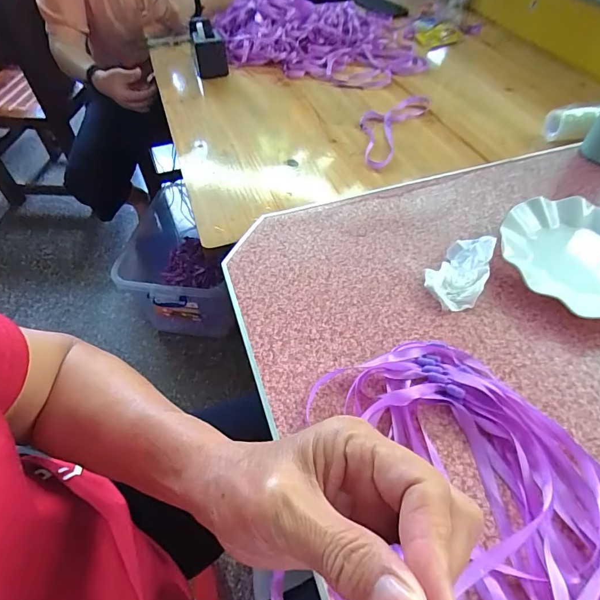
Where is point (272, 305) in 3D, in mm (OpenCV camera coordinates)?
(-30, 6, 423)

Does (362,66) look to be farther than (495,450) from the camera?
Yes

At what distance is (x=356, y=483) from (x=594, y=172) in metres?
0.611

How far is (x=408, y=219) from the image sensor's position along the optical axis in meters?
0.500

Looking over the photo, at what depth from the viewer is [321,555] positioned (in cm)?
14.1

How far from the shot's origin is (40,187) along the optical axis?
5.346 ft

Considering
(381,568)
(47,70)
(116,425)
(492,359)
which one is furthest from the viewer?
(47,70)

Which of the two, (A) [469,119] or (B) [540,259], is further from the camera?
(A) [469,119]

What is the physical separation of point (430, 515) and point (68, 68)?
4.198 ft

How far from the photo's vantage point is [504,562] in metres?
0.273

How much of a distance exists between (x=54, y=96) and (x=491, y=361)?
61.76 inches

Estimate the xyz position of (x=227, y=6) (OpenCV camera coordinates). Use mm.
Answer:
(-190, -763, 1019)

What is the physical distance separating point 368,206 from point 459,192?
4.93 inches

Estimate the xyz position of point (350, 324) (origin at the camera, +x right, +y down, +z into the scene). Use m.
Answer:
(0.052, 0.025, 0.406)

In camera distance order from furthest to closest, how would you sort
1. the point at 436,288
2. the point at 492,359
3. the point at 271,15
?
the point at 271,15 > the point at 436,288 > the point at 492,359

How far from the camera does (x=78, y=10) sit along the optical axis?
103.1 cm

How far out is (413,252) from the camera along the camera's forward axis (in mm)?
467

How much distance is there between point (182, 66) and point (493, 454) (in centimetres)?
100.2

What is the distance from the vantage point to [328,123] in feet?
2.337

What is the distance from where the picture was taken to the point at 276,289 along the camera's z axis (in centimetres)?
43.7

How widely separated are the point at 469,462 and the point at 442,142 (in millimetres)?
519

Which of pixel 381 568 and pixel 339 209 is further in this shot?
pixel 339 209

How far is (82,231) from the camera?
1.586m
